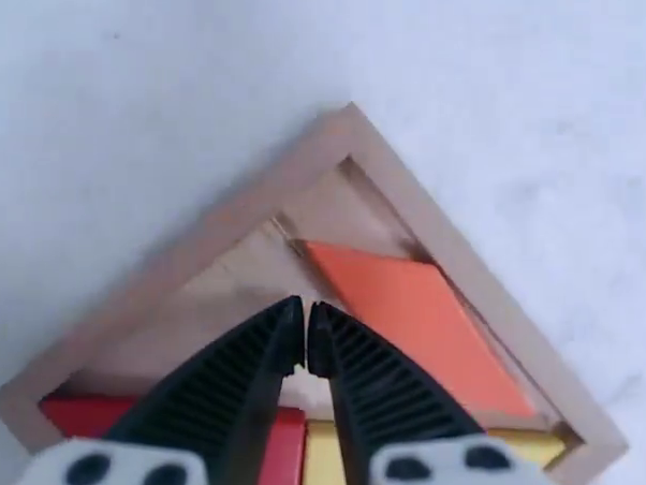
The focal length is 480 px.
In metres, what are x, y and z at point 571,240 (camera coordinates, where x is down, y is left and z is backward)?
(0.000, -0.068, -0.132)

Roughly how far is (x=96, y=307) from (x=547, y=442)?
0.124 meters

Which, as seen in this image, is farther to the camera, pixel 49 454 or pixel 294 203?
pixel 294 203

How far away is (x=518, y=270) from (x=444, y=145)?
0.040m

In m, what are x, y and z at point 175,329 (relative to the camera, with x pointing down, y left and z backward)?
(0.023, 0.039, -0.127)

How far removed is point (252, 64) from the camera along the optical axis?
0.128 meters

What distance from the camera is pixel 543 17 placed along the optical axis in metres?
0.129

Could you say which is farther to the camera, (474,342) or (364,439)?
(474,342)

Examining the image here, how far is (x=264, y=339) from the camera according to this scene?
0.111 m

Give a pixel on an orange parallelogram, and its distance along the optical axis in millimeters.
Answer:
(413, 314), 124 millimeters

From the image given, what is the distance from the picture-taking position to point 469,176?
0.131m

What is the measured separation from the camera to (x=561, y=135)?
13.1cm

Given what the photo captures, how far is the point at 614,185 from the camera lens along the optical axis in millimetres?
132

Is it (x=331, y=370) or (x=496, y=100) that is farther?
(x=496, y=100)

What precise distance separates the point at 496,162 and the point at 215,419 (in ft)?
0.313

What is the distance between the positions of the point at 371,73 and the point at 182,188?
0.059 meters

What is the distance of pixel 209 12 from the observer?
126 mm

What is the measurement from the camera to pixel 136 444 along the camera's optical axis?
7.9 cm
